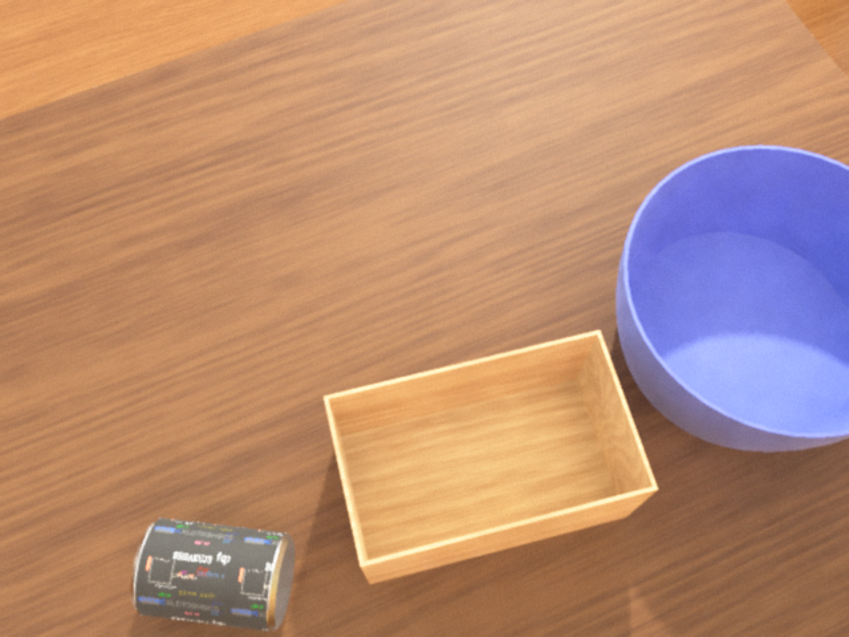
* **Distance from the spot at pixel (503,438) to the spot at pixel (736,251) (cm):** 29.3
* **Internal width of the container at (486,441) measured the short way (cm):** 12.5
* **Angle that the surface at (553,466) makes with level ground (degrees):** 0
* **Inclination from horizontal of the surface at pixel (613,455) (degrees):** 90
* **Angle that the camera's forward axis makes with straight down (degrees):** 24
